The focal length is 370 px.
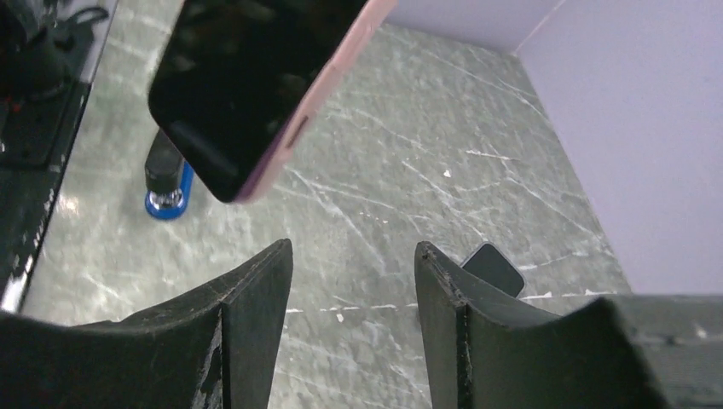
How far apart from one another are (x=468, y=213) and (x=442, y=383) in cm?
42.0

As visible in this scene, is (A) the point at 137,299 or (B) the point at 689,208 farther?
(B) the point at 689,208

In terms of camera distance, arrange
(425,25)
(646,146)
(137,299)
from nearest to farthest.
(137,299), (646,146), (425,25)

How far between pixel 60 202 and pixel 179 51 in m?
0.269

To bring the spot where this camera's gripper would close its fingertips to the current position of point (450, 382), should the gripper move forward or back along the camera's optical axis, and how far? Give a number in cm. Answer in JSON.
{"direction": "back", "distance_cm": 6.3}

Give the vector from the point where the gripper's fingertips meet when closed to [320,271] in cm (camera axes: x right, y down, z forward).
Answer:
(-4.4, 5.2, 23.4)

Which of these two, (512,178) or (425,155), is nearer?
(425,155)

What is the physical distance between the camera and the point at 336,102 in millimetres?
515

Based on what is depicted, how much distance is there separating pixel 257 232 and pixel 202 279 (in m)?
0.070

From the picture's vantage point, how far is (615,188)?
57.8 cm

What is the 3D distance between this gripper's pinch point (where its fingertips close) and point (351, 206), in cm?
28.9

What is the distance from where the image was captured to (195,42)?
0.499 feet

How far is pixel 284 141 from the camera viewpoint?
0.147m

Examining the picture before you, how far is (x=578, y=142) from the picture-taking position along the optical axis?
64.4 centimetres

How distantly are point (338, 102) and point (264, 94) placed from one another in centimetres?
38.7

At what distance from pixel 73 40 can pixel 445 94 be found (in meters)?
0.503

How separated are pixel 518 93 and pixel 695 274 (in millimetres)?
401

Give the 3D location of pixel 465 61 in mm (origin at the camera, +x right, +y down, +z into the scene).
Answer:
(181, -264, 690)

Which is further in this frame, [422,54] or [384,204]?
[422,54]

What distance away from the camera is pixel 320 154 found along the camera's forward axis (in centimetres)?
46.0

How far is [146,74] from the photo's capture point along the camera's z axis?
1.410 feet

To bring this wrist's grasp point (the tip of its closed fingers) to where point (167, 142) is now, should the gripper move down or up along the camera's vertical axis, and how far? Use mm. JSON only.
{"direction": "up", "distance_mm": 73}

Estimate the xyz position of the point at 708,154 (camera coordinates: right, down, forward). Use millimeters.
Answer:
(438, -62, 472)

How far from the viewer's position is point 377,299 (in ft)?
1.279

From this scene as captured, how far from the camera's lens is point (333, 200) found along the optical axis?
43.3 centimetres

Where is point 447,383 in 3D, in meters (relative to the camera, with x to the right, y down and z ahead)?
(0.019, 0.044, 0.090)

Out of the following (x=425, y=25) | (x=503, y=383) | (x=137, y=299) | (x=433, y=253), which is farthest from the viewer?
(x=425, y=25)
